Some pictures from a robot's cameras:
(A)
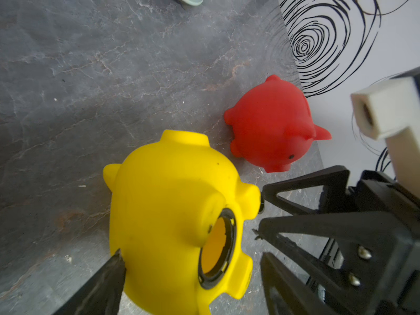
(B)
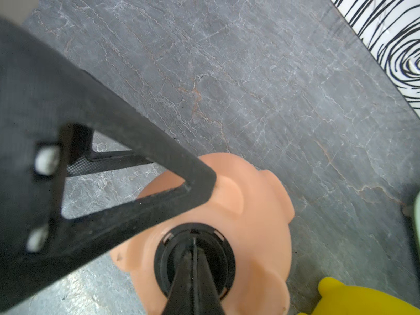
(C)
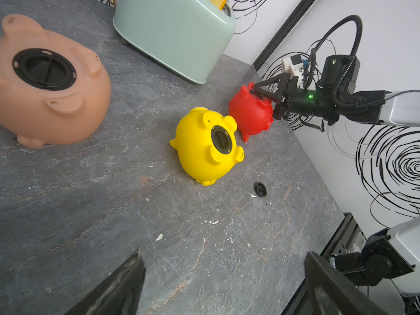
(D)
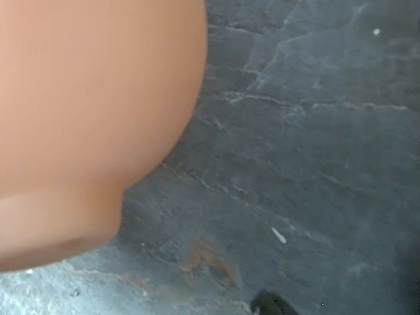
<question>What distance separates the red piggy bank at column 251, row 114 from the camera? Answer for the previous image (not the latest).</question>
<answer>About 423 mm</answer>
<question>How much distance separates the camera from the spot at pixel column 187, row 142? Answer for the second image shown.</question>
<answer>About 206 mm</answer>
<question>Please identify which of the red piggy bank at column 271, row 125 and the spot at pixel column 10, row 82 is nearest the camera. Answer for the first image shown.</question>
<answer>The spot at pixel column 10, row 82</answer>
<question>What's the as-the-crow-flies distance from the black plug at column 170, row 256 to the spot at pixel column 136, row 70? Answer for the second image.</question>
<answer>About 202 mm</answer>
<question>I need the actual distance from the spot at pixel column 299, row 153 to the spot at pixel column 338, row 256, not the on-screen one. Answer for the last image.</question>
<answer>About 32 mm</answer>
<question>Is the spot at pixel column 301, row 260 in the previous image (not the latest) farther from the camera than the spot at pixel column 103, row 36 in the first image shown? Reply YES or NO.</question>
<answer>YES</answer>
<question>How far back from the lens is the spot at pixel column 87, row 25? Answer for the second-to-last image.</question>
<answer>About 377 mm</answer>
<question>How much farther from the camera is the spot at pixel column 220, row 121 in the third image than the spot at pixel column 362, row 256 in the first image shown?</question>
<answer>167 mm</answer>
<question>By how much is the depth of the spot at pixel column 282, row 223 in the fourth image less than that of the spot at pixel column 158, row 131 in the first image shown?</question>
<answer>53 mm</answer>
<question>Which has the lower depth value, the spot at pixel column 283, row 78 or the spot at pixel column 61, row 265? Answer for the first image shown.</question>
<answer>The spot at pixel column 61, row 265</answer>
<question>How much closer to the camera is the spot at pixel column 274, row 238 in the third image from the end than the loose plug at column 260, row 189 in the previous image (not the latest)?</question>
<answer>309 mm</answer>
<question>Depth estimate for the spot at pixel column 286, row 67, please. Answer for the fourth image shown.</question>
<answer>About 146 mm</answer>
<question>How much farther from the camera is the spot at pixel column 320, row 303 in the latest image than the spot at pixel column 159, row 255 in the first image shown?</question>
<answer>63 mm</answer>
